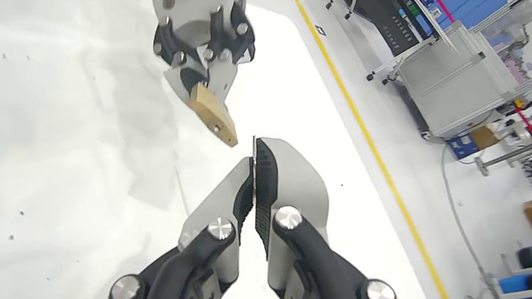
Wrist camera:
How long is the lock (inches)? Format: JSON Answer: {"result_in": 2.0}
